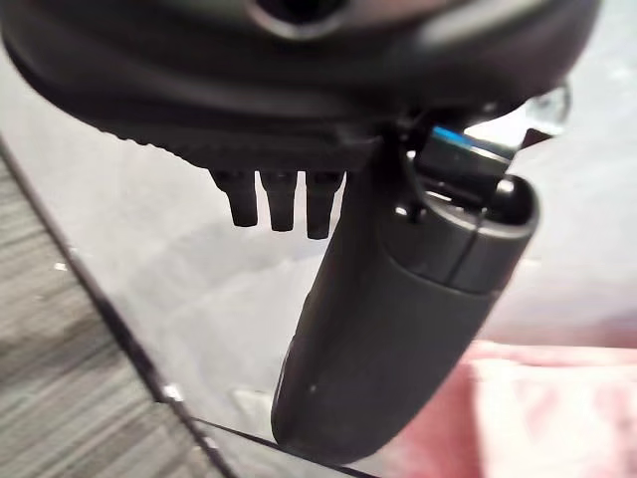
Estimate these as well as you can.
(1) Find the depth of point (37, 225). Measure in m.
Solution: Depth: 0.627 m.
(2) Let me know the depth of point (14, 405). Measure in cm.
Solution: It's roughly 53.2 cm from the lens.
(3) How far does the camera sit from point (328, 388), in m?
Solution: 0.071 m or so.
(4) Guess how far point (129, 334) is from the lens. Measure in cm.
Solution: It's 69.1 cm away.
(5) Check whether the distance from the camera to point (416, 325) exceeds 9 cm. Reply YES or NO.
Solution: NO
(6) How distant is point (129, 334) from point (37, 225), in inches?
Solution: Looks like 11.8 in.
